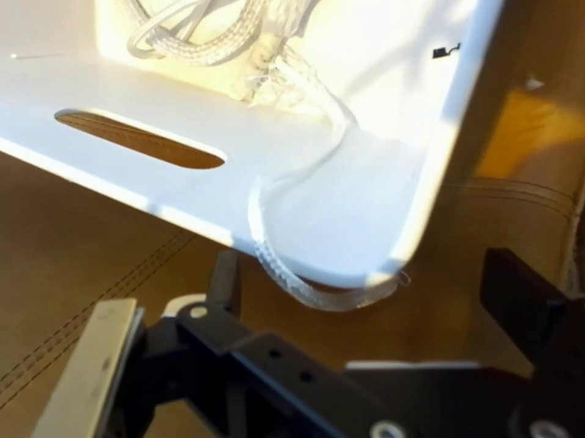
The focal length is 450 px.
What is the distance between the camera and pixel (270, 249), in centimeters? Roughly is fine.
15 cm
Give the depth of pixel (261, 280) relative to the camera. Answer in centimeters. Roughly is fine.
24 cm
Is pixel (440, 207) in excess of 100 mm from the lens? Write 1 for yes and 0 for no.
1
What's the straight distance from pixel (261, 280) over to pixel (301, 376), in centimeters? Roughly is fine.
15 cm
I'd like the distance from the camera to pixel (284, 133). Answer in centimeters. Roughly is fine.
26 cm
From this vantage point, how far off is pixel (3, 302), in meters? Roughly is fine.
0.22 m
